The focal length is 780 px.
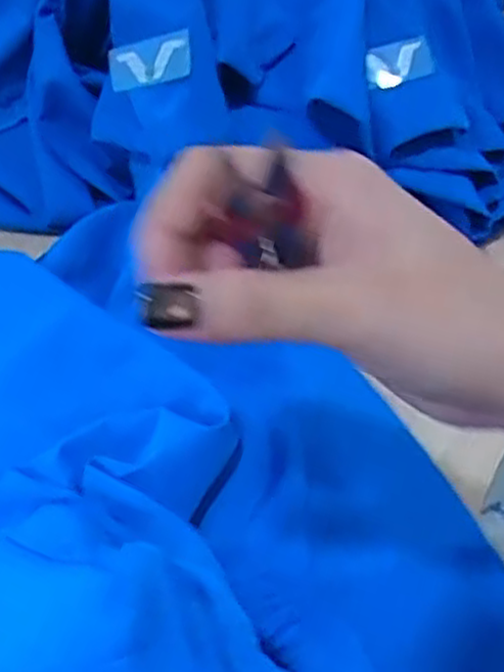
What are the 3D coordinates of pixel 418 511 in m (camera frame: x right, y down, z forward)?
(0.085, 0.089, 0.400)

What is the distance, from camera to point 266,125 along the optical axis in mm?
459

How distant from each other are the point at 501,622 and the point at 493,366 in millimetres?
206

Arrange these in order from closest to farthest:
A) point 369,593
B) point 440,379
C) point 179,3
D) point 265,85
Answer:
point 440,379, point 369,593, point 179,3, point 265,85

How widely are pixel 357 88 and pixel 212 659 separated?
34.5 centimetres

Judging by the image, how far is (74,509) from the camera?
1.191 ft

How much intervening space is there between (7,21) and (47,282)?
20.2cm

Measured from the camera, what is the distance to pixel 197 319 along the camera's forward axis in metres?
0.21

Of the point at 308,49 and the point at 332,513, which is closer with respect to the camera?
the point at 332,513

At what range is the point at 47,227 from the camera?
21.02 inches

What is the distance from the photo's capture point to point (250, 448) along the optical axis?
0.39m

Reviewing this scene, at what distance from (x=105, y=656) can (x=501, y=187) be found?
438mm

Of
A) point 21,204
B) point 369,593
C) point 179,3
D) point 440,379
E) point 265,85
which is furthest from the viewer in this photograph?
point 21,204

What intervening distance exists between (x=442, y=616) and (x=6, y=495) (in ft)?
0.70

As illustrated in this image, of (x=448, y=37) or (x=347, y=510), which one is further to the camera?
(x=448, y=37)

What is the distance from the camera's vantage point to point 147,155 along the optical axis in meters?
0.47

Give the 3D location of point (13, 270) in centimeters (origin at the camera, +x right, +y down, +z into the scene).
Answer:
(-13.8, -3.8, 45.1)

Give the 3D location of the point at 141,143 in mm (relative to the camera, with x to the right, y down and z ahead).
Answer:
(-66, -115, 460)

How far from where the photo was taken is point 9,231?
0.54 meters

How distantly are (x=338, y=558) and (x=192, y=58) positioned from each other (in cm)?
27.1

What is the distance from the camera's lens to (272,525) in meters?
0.37

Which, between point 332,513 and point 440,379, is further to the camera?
point 332,513

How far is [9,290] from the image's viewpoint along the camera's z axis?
44.4cm
